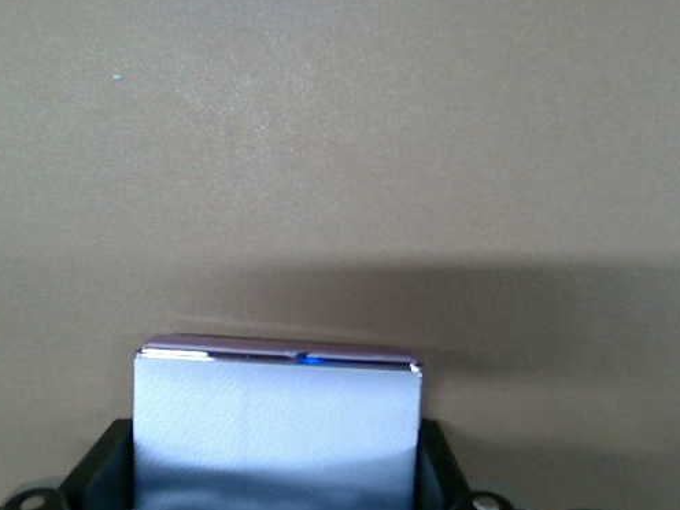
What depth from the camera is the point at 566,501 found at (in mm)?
150

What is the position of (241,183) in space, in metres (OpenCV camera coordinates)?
(-0.027, -0.020, 0.145)

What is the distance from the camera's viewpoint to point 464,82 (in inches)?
5.54

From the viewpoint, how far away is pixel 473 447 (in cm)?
14.9

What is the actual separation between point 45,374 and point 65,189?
0.055m

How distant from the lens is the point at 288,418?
13.2cm

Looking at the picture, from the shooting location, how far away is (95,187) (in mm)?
147

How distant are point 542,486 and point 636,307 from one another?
0.055m

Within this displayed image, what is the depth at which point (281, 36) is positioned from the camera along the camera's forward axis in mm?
141

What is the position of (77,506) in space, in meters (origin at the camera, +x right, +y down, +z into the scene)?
(-0.057, 0.055, 0.113)

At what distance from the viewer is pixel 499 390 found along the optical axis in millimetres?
148

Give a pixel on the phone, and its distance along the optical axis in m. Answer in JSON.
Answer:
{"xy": [280, 425], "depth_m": 0.132}

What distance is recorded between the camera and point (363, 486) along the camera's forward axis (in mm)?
134

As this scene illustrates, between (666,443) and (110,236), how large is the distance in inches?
6.45

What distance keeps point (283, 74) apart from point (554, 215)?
8.2cm
